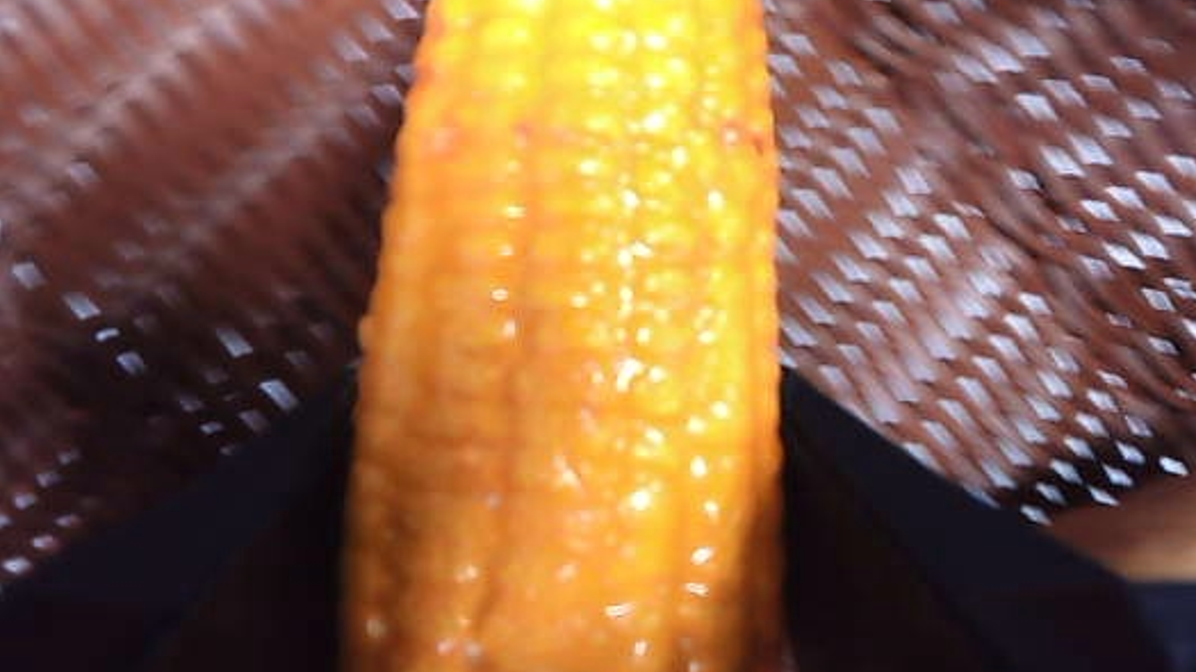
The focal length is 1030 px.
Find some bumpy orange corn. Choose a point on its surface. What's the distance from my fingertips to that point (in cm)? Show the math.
Where the fingertips would meet: pixel (561, 392), depth ≈ 13.3 cm
Bumpy orange corn: pixel (579, 253), depth ≈ 9.7 cm
Ahead = object depth − fingertip depth = 9.7 − 13.3 = -3.6 cm
Right of the fingertips ≈ 0.2 cm
Down from the fingertips ≈ -2.0 cm
Total distance = √(ahead² + right² + down²) = √((-3.6)² + 0.2² + (-2.0)²) = 4.1 cm
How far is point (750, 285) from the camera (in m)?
0.106
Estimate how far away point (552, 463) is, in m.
0.094
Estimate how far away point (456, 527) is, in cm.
9.4
